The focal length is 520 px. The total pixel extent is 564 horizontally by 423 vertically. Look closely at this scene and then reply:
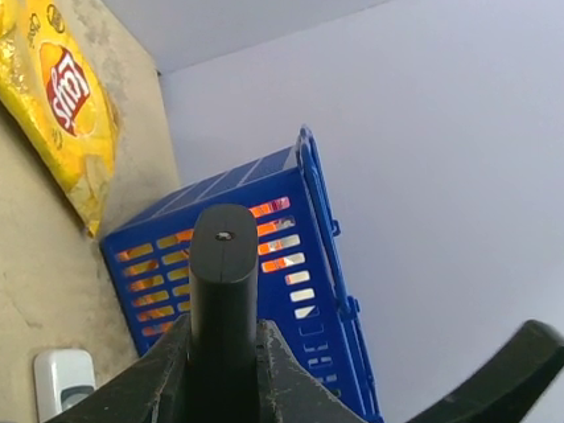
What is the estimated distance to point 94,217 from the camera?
1.414 feet

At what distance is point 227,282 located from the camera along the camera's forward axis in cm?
9.5

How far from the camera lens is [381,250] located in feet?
2.536

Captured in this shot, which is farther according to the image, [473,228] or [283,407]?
[473,228]

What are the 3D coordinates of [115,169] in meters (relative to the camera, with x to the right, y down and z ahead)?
(-0.180, -0.045, 0.551)

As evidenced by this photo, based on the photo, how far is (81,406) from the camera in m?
0.082

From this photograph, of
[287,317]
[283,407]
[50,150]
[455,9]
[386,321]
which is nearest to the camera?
[283,407]

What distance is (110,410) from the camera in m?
0.080

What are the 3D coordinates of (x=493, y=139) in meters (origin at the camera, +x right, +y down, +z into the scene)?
(0.307, -0.104, 0.772)

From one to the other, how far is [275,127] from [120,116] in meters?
0.286

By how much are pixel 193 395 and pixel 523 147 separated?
0.761m

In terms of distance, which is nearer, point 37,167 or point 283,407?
point 283,407

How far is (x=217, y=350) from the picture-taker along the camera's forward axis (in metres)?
0.102

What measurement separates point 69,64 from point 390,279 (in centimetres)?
52.1

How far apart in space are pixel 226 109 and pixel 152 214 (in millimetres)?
397

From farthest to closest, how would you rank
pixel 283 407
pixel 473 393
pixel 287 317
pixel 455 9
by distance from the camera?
pixel 455 9
pixel 287 317
pixel 473 393
pixel 283 407

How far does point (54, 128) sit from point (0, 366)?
0.609 ft

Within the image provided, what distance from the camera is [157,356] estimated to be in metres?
0.110

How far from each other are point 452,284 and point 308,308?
1.248ft

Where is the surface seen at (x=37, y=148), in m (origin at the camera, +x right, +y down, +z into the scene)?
(-0.182, -0.047, 0.377)

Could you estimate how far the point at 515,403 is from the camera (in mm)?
199

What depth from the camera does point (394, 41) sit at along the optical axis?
81.9 centimetres
